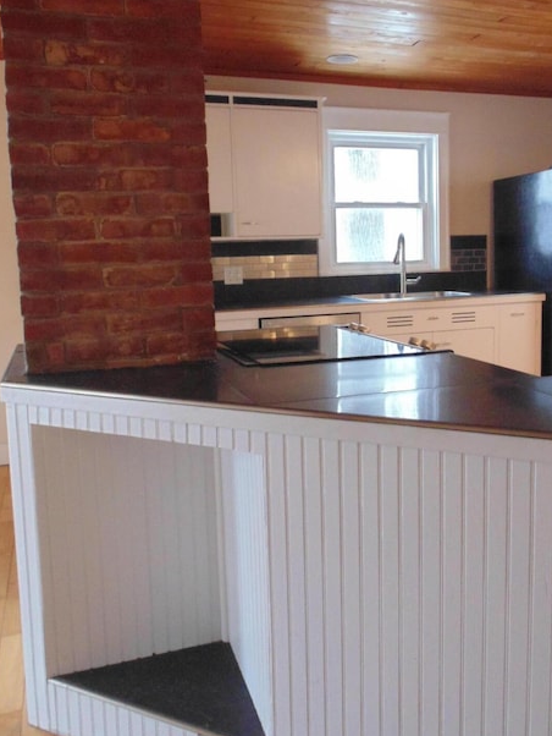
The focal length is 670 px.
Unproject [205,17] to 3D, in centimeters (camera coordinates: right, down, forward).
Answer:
(-34, -171, 322)

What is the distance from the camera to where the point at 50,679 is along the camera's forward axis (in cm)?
184

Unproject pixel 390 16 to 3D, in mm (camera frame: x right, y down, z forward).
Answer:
(563, -1735, 3198)

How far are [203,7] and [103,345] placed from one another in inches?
80.7

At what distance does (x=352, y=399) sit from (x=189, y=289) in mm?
673

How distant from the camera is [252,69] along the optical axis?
13.6 feet

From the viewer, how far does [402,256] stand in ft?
14.6

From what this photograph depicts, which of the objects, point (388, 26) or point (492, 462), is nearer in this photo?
point (492, 462)

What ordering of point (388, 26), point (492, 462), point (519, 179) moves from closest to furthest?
1. point (492, 462)
2. point (388, 26)
3. point (519, 179)

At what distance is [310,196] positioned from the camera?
4128mm

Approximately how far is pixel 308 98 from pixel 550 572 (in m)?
3.49

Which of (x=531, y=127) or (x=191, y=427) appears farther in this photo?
(x=531, y=127)

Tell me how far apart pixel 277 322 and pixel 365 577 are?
8.85 ft

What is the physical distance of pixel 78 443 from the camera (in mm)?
1791

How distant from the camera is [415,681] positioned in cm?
130

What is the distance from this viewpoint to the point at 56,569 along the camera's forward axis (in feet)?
5.91

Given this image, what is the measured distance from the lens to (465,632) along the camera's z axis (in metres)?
1.24

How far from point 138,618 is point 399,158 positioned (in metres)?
3.74

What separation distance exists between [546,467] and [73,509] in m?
1.21

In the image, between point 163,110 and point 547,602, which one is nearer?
point 547,602

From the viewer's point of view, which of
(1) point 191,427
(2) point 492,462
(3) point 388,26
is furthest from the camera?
(3) point 388,26

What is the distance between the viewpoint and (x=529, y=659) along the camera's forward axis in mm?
1203

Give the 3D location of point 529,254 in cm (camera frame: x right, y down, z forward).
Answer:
(171, -76, 442)
